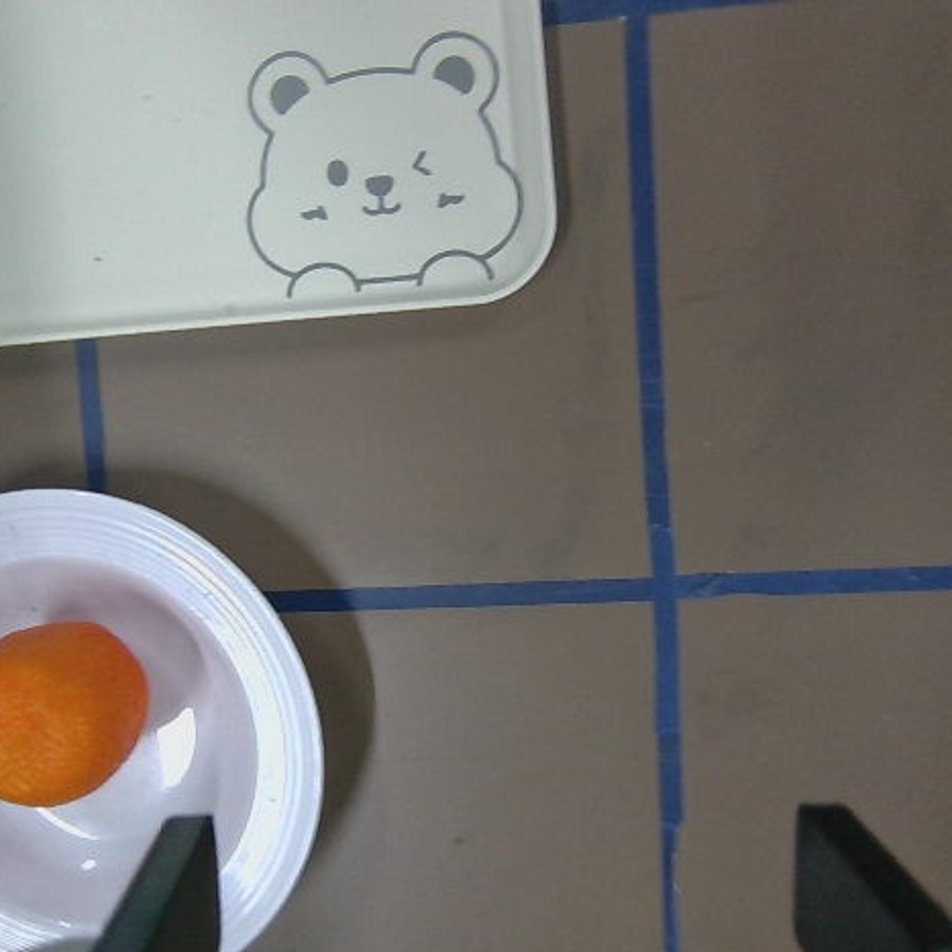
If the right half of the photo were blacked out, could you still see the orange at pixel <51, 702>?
yes

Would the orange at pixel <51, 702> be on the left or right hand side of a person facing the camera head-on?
right

